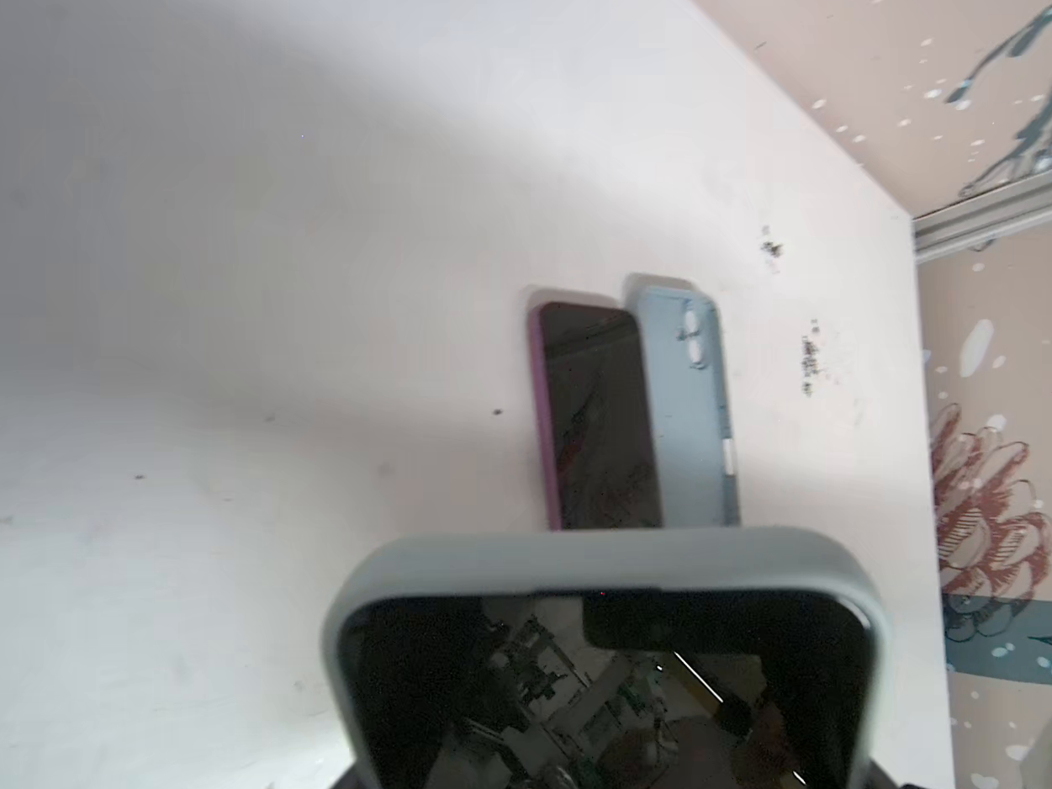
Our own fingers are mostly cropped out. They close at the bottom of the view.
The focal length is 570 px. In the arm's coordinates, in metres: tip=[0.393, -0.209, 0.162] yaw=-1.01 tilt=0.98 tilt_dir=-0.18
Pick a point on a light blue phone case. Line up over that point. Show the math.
Light blue phone case: pixel (681, 336)
Where the gripper would land: (312, 680)
Error right in the image: about 0.193 m
Error up in the image: about 0.168 m
Image right, in the arm's axes = (cos(yaw), sin(yaw)) = (cos(-1.01), sin(-1.01)) = (0.532, -0.847)
Image up, in the arm's axes = (-sin(yaw), cos(yaw)) = (0.847, 0.532)
Move = error right * image right + error up * image up = 0.193 * (0.532, -0.847) + 0.168 * (0.847, 0.532) = (0.245, -0.074) m
New position = tip + move = (0.393, -0.209) + (0.245, -0.074) = (0.638, -0.283) m
Length of the move = sqrt(0.245^2 + (-0.074)^2) = 0.256 m
Lined up already (within 0.02 m)? 0.256 >= 0.02, so no
